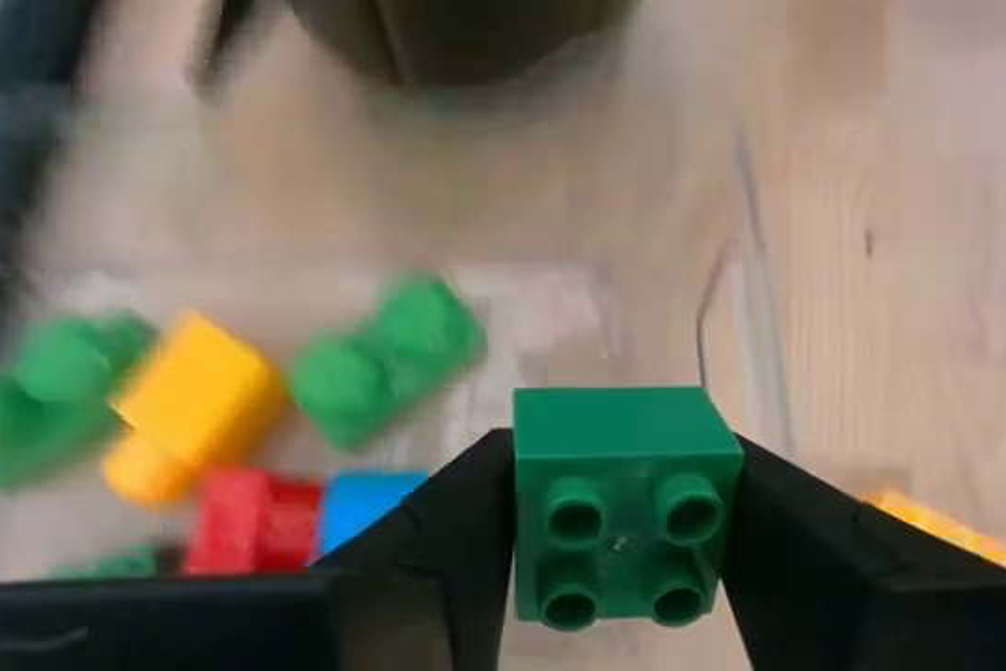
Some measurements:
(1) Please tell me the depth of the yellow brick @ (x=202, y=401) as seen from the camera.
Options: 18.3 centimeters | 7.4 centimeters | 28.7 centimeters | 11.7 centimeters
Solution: 18.3 centimeters
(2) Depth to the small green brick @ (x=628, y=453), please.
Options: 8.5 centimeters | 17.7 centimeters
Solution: 8.5 centimeters
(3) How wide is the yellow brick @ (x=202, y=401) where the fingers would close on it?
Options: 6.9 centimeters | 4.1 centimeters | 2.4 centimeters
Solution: 4.1 centimeters
